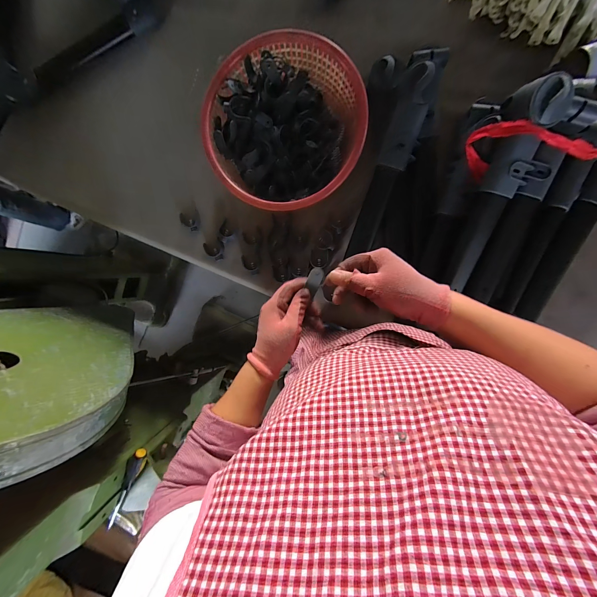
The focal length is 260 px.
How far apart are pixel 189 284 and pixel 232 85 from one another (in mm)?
1082

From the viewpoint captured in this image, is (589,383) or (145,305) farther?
(145,305)

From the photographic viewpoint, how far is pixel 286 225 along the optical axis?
56.9 centimetres

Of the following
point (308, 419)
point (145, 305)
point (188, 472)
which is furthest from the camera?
point (145, 305)

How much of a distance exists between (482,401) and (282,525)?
5.98 inches

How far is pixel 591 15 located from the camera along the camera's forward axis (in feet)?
1.47

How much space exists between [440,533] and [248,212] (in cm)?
57.4

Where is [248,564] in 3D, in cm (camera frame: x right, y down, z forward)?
(-2.7, 14.6, 14.3)

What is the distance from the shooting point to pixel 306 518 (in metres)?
0.15

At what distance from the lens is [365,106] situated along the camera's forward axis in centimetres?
45.7

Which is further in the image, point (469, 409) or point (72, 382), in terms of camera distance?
point (72, 382)

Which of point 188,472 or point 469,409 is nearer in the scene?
point 469,409

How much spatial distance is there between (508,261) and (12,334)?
988 millimetres

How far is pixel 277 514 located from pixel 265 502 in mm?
12

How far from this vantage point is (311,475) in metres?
0.17

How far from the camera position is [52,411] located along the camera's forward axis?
39.0cm

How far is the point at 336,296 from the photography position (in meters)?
0.35

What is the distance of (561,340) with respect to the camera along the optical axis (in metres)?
0.26

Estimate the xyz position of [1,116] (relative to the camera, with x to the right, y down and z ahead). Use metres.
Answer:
(-0.709, -0.435, 0.619)

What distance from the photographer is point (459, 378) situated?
0.20 m

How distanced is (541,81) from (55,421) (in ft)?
2.78

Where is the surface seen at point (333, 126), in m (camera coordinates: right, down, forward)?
(0.073, -0.356, 0.538)

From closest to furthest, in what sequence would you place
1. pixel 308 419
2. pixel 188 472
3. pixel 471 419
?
1. pixel 471 419
2. pixel 308 419
3. pixel 188 472
